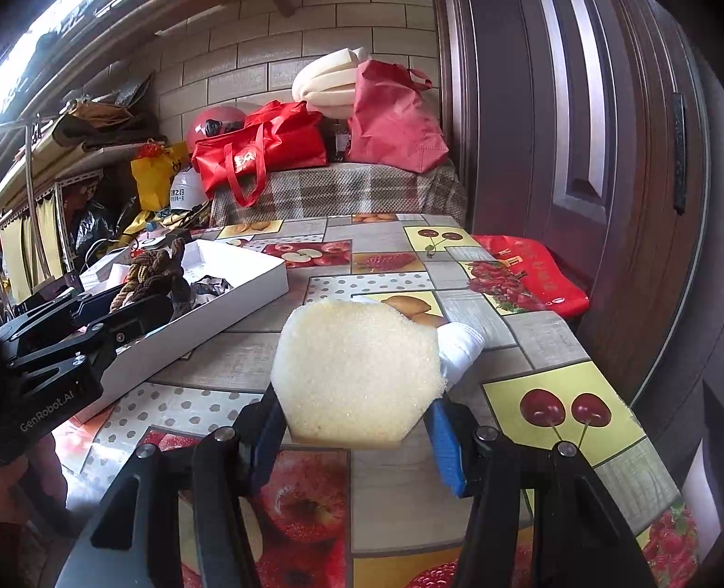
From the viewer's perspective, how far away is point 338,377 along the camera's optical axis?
0.332ft

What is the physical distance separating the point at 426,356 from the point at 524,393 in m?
0.145

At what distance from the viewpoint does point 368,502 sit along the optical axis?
12.9cm

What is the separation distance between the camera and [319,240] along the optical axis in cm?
53.9

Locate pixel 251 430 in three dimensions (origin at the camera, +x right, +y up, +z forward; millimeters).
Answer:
(-34, -42, 76)

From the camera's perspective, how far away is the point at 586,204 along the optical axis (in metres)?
0.460

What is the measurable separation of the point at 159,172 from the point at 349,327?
108.6 cm

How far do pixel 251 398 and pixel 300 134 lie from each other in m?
0.720

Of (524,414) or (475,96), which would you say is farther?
(475,96)

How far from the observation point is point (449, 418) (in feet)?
0.278

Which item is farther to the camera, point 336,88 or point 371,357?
point 336,88

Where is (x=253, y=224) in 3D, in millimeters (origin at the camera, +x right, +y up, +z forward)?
(-262, 170, 644)

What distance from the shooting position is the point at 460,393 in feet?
0.659

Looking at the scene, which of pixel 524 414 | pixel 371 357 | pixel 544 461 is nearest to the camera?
pixel 544 461

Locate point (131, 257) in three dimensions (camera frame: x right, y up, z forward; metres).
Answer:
(-0.533, 0.091, 0.501)

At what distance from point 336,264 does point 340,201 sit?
39.1 centimetres

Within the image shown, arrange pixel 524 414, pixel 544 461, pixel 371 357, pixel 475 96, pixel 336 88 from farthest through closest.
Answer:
1. pixel 336 88
2. pixel 475 96
3. pixel 524 414
4. pixel 371 357
5. pixel 544 461

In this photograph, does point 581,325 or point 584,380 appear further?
point 581,325

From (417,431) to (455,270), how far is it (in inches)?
10.66

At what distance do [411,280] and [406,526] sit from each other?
0.968ft

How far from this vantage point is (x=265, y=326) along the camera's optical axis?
0.959 feet

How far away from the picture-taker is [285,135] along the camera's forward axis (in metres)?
0.668

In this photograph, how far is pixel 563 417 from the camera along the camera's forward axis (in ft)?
0.530
